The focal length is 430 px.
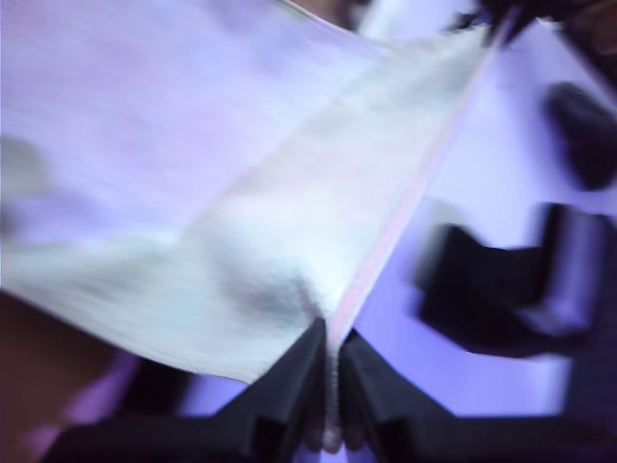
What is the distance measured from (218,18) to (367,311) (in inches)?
8.86

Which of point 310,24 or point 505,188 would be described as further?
point 505,188

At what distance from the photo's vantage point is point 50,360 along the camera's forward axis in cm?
21.6

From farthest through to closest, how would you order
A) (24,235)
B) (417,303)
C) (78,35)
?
(417,303)
(78,35)
(24,235)

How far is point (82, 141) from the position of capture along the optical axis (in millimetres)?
236

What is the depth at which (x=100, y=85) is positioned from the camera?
0.247m

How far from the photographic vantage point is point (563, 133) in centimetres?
47.0

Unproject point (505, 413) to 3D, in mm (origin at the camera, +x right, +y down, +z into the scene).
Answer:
(164, 151, 377)

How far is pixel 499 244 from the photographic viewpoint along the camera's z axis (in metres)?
0.403

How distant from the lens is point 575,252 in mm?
259

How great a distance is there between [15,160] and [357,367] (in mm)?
211

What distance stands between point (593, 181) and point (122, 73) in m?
0.467

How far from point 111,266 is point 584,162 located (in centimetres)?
46.9

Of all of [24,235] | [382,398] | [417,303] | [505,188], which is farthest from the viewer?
[505,188]

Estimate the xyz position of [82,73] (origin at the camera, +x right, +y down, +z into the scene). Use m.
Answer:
(-0.129, -0.091, 0.244)

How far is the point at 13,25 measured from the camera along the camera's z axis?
23.3cm

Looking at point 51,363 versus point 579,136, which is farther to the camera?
point 579,136

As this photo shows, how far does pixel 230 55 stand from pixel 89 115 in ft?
0.323

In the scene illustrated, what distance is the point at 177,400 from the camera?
234 mm

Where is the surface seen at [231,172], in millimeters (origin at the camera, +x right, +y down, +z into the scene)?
(-51, -40, 269)

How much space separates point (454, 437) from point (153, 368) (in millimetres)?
209

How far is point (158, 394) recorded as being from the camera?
232 millimetres

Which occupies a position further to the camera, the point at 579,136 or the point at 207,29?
the point at 579,136
